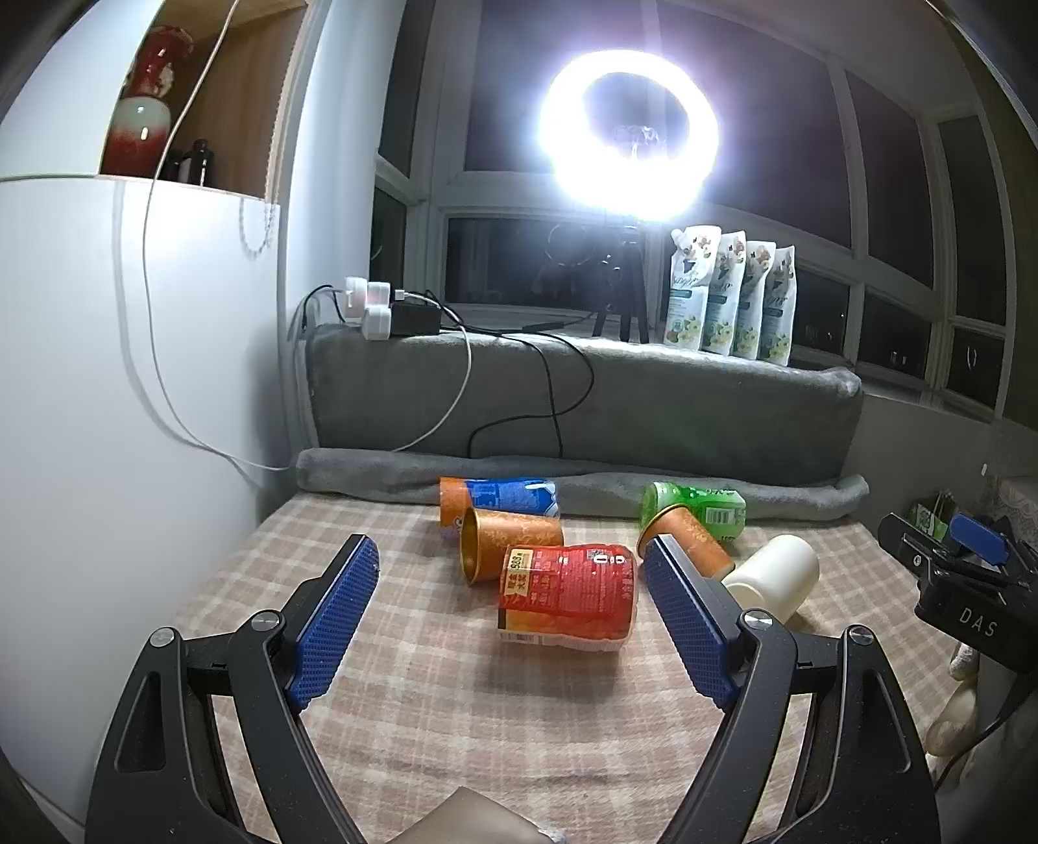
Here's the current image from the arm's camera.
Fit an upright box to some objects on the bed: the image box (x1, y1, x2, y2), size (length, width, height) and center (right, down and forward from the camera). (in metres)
1. red can: [498, 544, 636, 651], [0.092, 0.047, 0.081], [0.033, 0.137, 0.265] m

